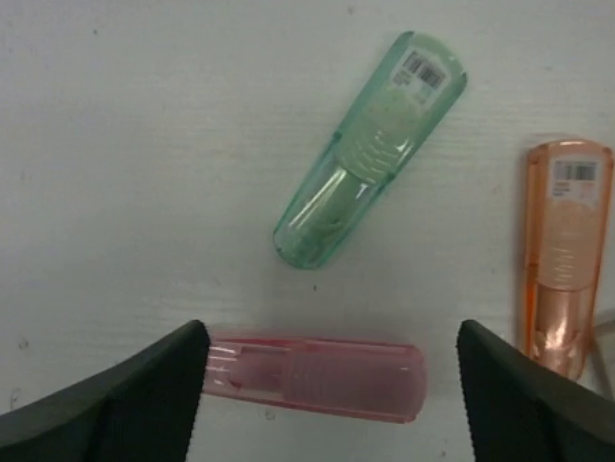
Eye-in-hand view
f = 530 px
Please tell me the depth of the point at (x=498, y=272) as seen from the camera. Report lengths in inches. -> 7.1
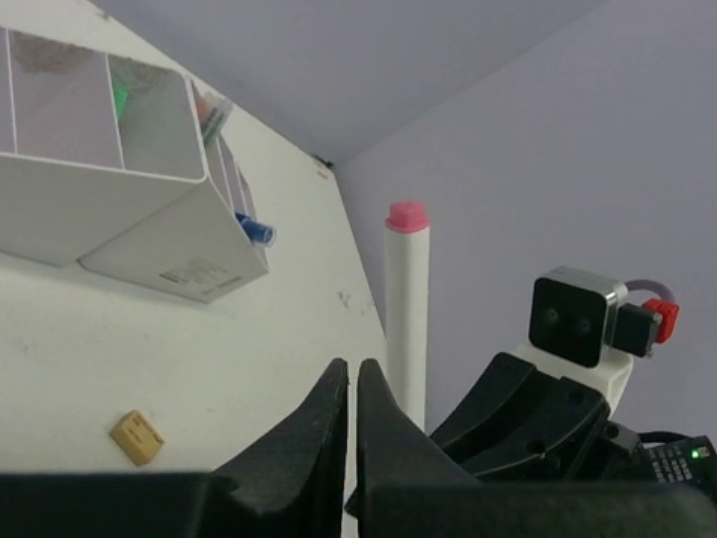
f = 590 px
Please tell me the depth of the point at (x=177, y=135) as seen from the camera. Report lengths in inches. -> 15.8
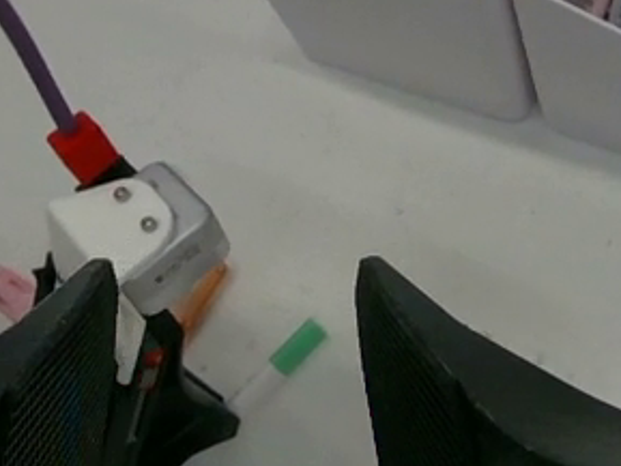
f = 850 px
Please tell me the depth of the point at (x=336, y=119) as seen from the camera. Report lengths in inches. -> 19.0
